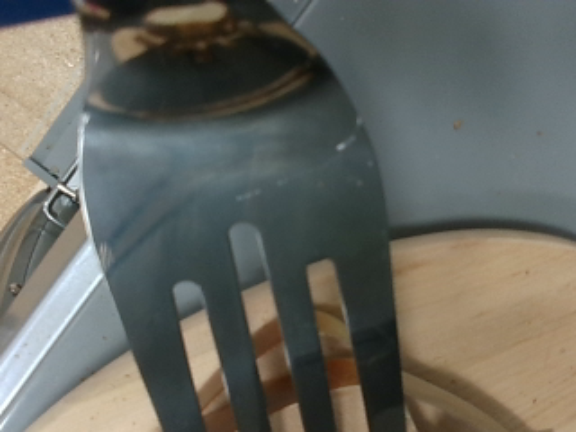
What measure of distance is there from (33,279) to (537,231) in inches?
5.77

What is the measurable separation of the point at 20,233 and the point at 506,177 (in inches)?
7.78

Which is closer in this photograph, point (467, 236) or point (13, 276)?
point (467, 236)

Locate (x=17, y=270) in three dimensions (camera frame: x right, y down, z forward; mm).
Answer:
(-103, 21, 205)

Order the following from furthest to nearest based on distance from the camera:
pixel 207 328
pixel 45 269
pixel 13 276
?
pixel 13 276 > pixel 45 269 > pixel 207 328

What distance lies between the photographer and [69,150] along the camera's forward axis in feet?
1.006

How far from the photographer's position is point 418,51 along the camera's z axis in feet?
0.460

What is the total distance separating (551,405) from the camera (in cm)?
15.2

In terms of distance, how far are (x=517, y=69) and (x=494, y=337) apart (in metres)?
0.070

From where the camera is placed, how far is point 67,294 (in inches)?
5.77

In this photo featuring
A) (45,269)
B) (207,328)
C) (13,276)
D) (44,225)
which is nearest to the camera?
(207,328)

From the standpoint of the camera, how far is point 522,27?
0.142 m

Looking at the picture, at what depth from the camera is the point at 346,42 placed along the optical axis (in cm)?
13.8

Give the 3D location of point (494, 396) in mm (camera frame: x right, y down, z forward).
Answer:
(53, 49, 148)

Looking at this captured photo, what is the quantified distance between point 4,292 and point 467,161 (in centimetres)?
15.6

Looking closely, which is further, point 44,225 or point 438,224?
point 44,225

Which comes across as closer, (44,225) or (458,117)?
(458,117)

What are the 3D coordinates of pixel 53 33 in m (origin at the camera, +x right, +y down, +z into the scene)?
(-0.155, -0.115, 0.354)

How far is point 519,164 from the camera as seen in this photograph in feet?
0.493

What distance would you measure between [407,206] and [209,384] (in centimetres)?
6.9

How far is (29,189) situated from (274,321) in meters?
0.310

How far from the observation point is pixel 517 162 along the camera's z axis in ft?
0.493

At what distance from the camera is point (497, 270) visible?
0.139 m
